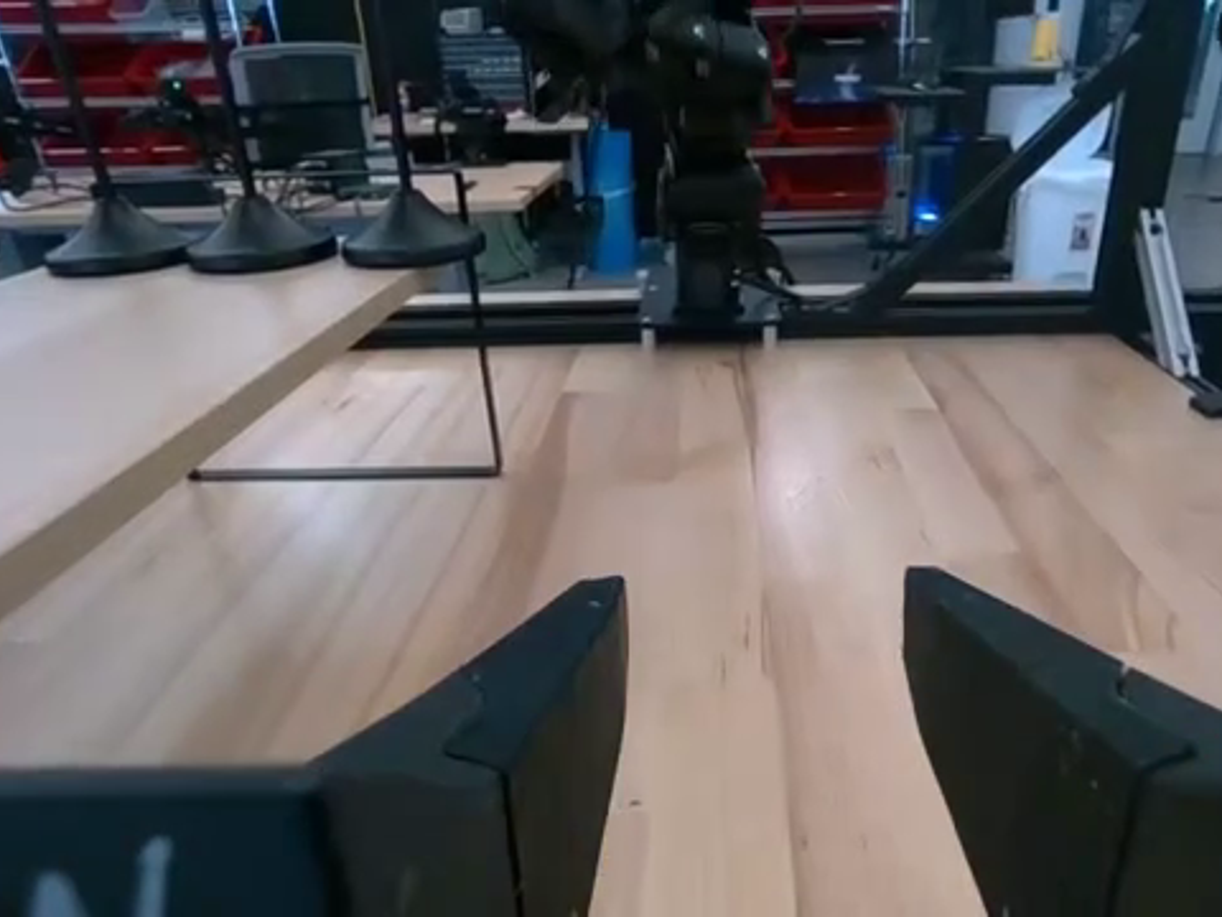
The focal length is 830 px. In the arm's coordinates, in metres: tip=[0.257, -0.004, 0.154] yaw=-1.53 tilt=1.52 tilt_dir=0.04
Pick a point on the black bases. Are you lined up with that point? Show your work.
Black bases: pixel (260, 235)
Spot straight below the gripper: below the picture
Offset right in the picture ≈ -0.216 m
Offset up in the picture ≈ 0.303 m
Picture right, in the arm's axes = (cos(yaw), sin(yaw)) = (cos(-1.53), sin(-1.53)) = (0.041, -0.999)
Picture up, in the arm's axes = (-sin(yaw), cos(yaw)) = (0.999, 0.041)
Move = offset right * picture right + offset up * picture up = -0.216 * (0.041, -0.999) + 0.303 * (0.999, 0.041) = (0.294, 0.228) m
Goal = tip + move = (0.257, -0.004) + (0.294, 0.228) = (0.551, 0.224) m
Distance to move = sqrt(0.294^2 + 0.228^2) = 0.372 m
Lined up (within 0.02 m)? 0.372 >= 0.02, so no
